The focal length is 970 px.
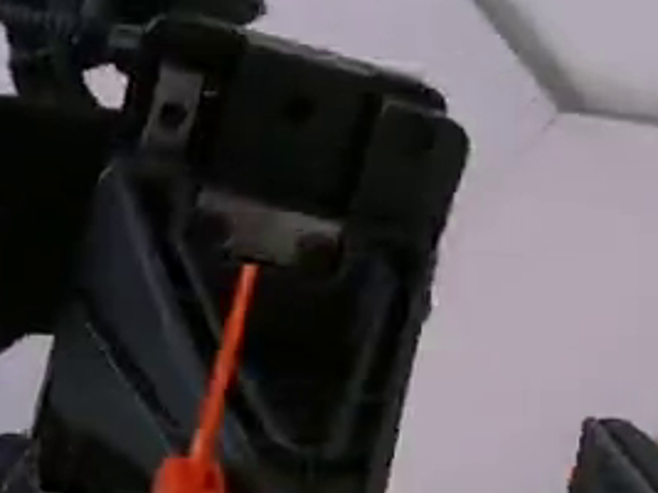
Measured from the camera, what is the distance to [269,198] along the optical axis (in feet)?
0.614

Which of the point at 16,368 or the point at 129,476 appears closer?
the point at 129,476

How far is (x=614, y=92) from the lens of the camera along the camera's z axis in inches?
35.24

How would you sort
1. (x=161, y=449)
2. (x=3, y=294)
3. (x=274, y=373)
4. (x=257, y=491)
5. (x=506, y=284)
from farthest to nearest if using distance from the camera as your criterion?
(x=506, y=284) > (x=3, y=294) > (x=274, y=373) > (x=161, y=449) > (x=257, y=491)

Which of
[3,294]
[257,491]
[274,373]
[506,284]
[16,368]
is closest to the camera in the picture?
[257,491]

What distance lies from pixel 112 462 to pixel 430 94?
98 mm

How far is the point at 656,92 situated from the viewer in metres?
0.834

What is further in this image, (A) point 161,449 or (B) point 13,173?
(B) point 13,173

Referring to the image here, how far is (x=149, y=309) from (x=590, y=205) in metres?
0.694

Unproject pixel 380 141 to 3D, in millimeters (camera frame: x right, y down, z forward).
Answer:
(10, -20, 186)

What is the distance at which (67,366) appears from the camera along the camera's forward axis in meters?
0.185

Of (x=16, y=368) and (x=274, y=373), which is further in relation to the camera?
(x=16, y=368)

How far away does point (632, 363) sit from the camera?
0.632 meters

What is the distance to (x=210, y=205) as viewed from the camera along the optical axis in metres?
0.177

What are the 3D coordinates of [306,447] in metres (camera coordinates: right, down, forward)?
(-0.003, 0.028, 0.140)

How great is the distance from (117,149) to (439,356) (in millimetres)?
615

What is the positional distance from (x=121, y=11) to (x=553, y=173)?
695mm

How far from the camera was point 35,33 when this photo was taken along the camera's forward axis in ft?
0.745

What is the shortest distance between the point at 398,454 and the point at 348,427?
596 mm

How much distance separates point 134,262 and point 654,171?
2.247ft

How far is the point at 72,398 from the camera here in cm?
18.3

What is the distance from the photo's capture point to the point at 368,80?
190 mm

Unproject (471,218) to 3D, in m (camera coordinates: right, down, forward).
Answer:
(0.136, -0.029, 0.933)
